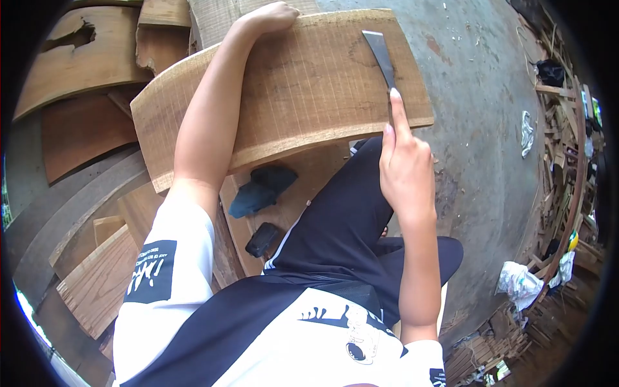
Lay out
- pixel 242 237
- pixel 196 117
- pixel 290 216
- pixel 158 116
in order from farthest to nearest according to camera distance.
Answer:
pixel 242 237
pixel 290 216
pixel 158 116
pixel 196 117

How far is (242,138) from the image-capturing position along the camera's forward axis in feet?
0.92

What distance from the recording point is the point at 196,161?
0.711 feet

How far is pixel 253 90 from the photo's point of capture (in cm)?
25.6

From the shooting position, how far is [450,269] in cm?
47.2

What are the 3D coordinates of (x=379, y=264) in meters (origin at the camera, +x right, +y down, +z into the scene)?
(0.178, 0.165, 0.451)

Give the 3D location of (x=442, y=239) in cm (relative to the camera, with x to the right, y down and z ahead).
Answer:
(39.4, 12.4, 47.3)

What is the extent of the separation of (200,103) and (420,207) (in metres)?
0.29

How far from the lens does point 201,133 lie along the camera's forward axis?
20.6 centimetres

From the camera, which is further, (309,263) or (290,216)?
(290,216)

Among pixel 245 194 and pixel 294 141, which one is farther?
pixel 245 194

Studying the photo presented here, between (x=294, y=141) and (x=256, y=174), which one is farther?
(x=256, y=174)

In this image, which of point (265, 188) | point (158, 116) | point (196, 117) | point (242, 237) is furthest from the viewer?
point (242, 237)

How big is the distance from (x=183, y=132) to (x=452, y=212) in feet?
4.09

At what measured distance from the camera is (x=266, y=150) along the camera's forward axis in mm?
290

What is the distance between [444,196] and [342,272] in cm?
85.3

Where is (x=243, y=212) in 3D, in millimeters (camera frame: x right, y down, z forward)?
(-153, 36, 458)

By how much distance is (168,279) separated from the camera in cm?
13.2

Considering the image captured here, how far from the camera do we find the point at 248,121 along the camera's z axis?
0.27 meters

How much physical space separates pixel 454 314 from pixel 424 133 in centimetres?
189.9

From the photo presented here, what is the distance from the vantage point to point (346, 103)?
27.5 centimetres

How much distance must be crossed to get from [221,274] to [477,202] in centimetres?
142.1

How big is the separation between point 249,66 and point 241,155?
141mm
